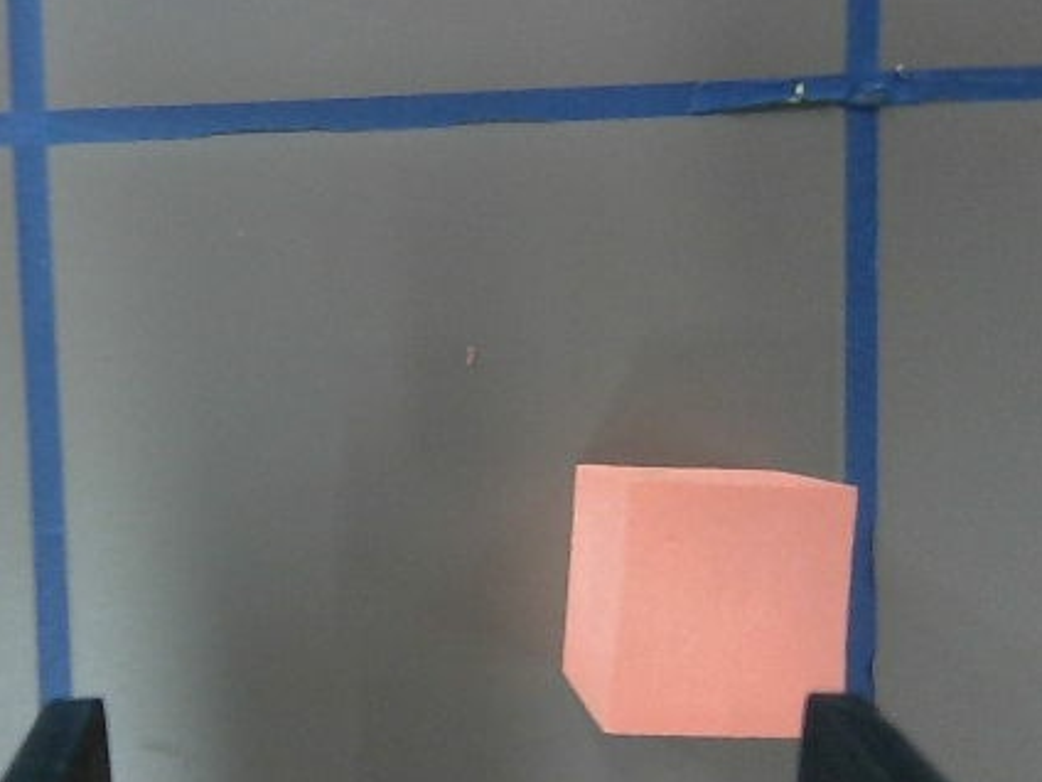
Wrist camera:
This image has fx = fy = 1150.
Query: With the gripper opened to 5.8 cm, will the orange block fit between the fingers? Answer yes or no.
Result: no
